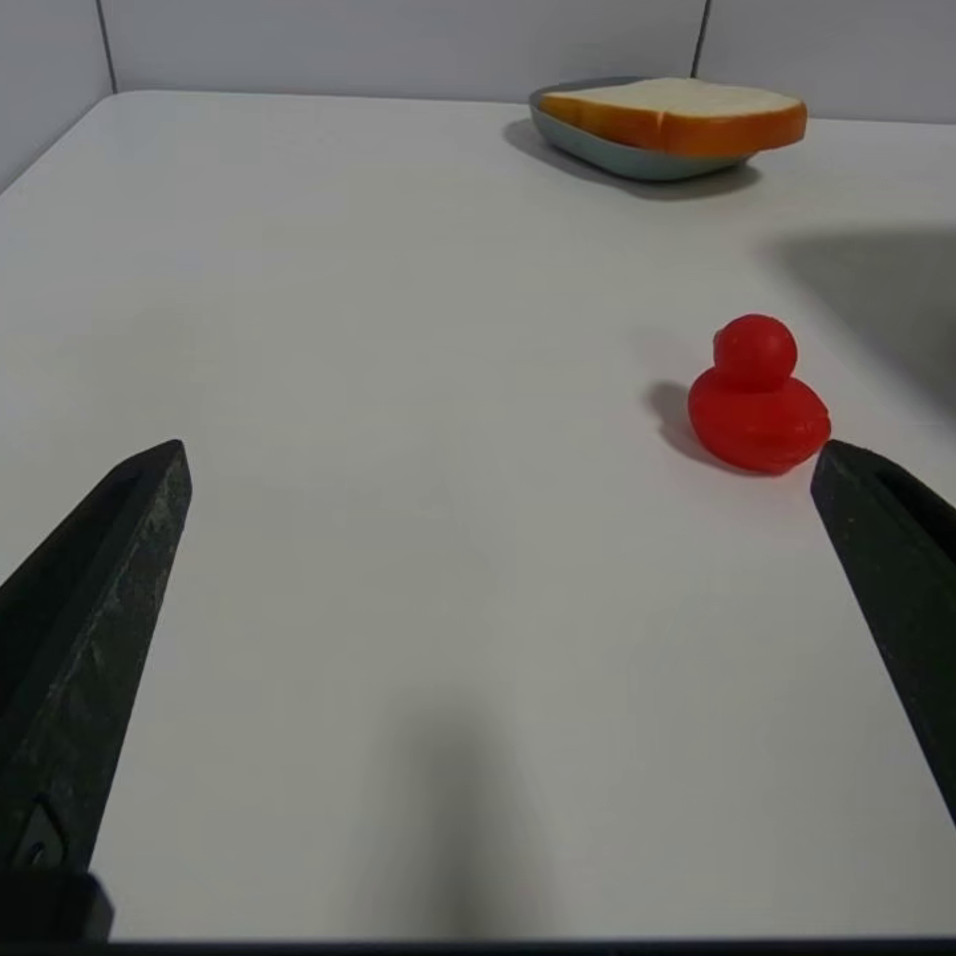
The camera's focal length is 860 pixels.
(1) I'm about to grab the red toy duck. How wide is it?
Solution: 4.0 centimeters
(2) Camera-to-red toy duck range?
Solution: 29.3 centimeters
